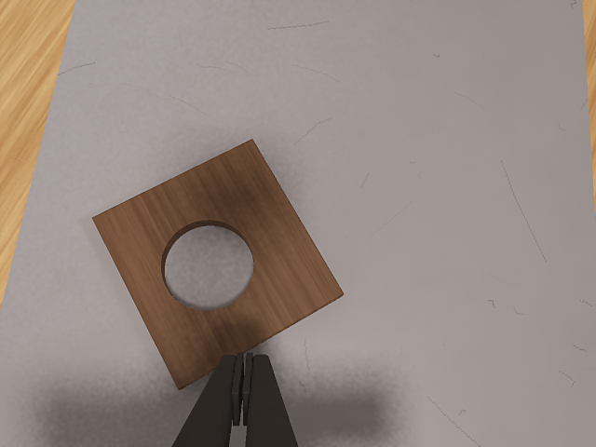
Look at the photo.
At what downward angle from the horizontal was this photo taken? 74°.
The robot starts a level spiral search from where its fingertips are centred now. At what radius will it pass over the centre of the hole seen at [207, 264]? 0.041 m.
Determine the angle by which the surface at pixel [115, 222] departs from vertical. 90°.
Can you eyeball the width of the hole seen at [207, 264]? 0.035 m.
